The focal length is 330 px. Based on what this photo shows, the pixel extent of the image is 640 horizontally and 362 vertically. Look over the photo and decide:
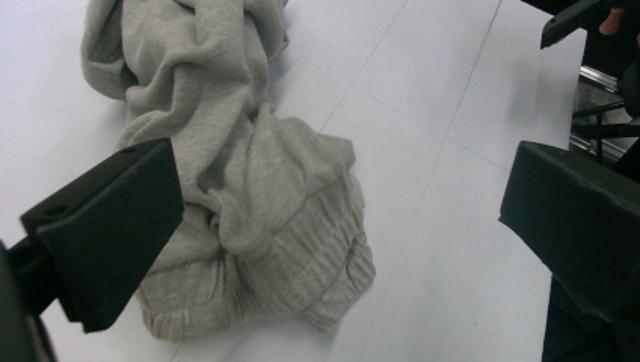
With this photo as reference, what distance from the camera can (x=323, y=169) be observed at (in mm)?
152

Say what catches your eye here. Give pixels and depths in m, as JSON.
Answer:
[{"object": "grey garment", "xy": [249, 196], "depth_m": 0.147}]

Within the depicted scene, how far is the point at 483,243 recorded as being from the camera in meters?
0.240

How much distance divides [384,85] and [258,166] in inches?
6.95

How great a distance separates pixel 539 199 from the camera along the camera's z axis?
0.079 m

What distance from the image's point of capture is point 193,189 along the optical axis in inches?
5.17

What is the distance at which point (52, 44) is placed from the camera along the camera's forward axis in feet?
0.812

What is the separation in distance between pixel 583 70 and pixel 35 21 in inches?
69.12

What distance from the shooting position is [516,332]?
0.704ft

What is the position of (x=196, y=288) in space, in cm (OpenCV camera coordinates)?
(-5.7, 5.0, 15.2)

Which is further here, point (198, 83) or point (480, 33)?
point (480, 33)

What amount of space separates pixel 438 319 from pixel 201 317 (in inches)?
5.69

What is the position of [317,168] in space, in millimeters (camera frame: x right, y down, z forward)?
(-1, -6, 152)

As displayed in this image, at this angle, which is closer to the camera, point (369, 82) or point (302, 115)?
point (302, 115)

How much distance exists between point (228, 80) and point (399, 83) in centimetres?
18.4

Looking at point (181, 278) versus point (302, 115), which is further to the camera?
point (302, 115)

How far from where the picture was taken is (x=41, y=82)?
0.761 feet

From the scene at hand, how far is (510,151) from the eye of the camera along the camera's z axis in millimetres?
285
